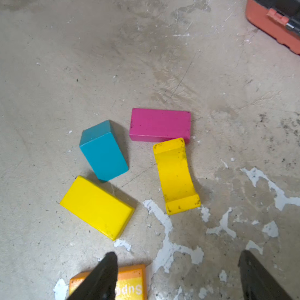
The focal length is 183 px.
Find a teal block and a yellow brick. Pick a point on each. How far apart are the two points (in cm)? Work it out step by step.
Teal block: pixel (102, 150), depth ≈ 16.7 cm
Yellow brick: pixel (96, 206), depth ≈ 15.8 cm
Gap across the image ≈ 4.6 cm
Depth gap = 16.7 − 15.8 = 0.9 cm
Total distance = √(gap across the image² + depth gap²) = √(4.6² + 0.9²) = 4.7 cm
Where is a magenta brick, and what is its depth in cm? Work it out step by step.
Location: (159, 124)
Edge pixels: (130, 124), (190, 128)
Apparent span = √((190 − 130)² + (128 − 124)²) = 60 px
Physical span ≈ 6.0 cm
Depth = focal length × physical span ÷ apparent span = 183 × 6.0 ÷ 60 = 18.3 cm
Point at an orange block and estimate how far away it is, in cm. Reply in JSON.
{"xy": [129, 289], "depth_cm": 14.2}
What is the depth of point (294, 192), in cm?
18.1
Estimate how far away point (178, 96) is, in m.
0.207
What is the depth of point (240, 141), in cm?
19.4
